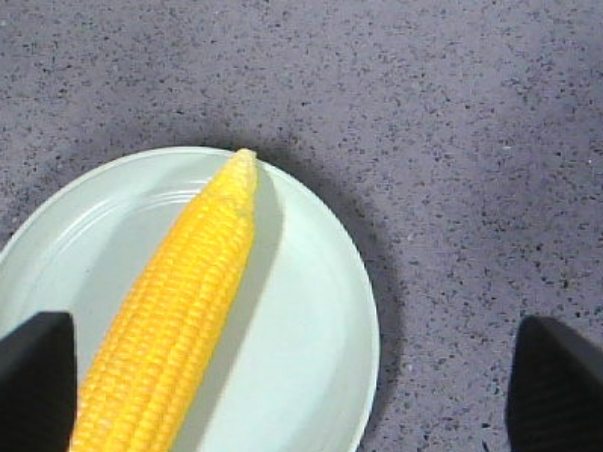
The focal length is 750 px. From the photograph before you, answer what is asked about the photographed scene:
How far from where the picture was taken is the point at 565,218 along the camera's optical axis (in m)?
0.375

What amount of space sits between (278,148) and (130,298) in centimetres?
11.8

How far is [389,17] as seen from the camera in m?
0.423

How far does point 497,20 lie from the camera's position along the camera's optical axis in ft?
1.361

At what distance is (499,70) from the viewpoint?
0.405 m

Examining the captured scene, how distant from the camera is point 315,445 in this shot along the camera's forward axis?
33.9 centimetres

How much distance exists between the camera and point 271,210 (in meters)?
0.377

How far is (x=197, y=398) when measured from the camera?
0.359 metres

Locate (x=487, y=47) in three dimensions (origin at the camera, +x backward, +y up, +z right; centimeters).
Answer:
(-41.0, 9.9, 10.3)

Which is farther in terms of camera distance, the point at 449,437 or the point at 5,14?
the point at 5,14

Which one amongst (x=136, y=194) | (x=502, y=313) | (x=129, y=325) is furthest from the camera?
(x=136, y=194)

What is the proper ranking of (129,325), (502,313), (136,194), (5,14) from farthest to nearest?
(5,14)
(136,194)
(502,313)
(129,325)

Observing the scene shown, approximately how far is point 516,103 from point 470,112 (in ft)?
0.079

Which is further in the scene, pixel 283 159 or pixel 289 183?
pixel 283 159

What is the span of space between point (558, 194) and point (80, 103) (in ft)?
0.873

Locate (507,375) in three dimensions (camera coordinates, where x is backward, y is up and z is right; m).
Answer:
(-0.354, -0.069, 0.095)

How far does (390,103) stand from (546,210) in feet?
0.324

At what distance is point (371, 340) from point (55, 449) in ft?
0.791

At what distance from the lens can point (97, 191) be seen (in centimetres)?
38.7

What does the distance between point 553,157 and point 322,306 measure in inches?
5.59

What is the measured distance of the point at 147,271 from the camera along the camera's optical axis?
1.122 feet

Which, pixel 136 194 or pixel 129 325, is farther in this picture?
pixel 136 194

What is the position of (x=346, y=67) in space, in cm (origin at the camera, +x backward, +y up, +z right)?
(-41.6, 8.9, 2.5)
